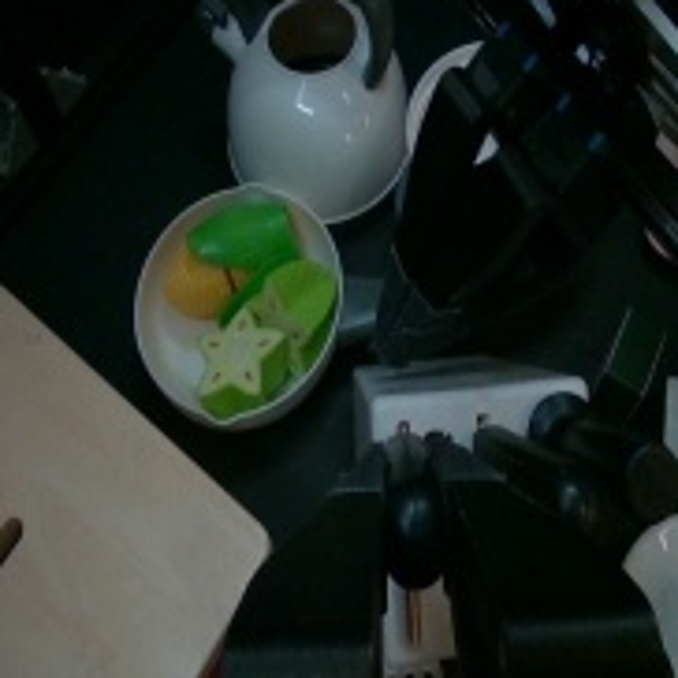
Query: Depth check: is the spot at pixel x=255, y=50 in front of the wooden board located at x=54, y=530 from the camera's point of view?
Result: Nope.
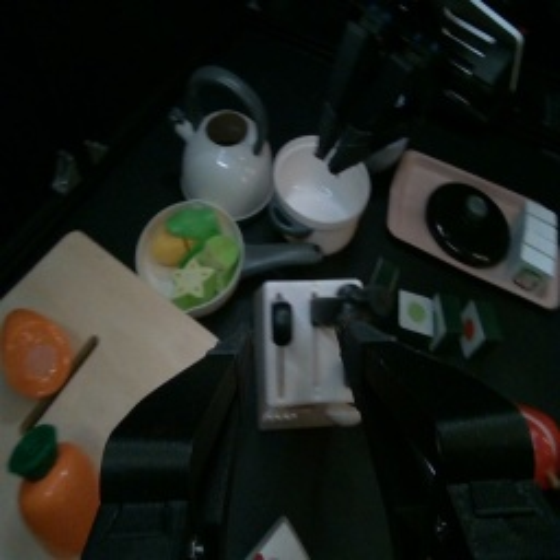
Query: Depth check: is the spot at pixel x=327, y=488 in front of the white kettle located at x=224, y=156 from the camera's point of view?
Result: Yep.
